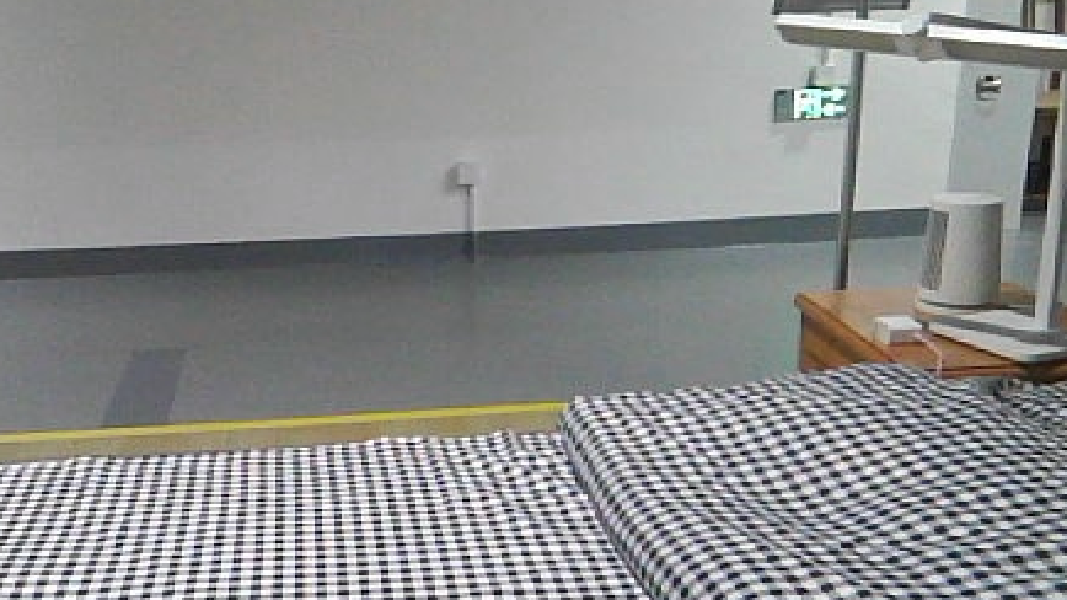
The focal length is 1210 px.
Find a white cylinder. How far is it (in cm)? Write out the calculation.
Pixel: (962, 261)
Endpoints: (958, 306), (963, 193)
Size in the image = √((963 − 958)² + (306 − 193)²) = 113 px
Physical size ≈ 18.1 cm
Distance from the camera = focal length × physical size ÷ size in the image = 1210 × 18.1 ÷ 113 = 193.8 cm
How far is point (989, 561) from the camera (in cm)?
101.1
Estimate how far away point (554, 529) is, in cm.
126.6
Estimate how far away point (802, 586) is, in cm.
98.8
